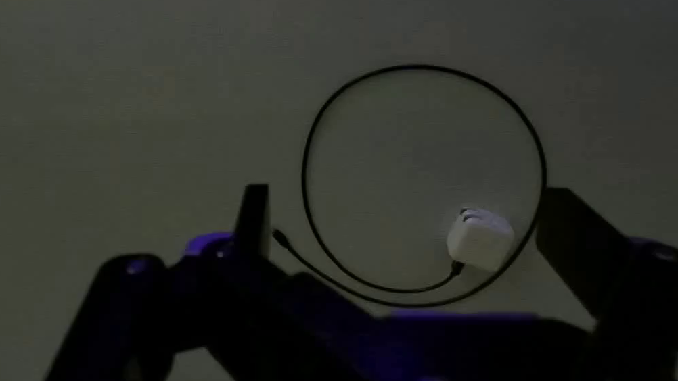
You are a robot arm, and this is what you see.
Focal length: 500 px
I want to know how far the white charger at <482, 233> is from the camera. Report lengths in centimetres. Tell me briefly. The camera is separated from the white charger at <482, 233> by 43.4 centimetres.
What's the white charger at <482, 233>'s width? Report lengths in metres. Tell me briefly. Width-wise, the white charger at <482, 233> comes in at 0.054 metres.
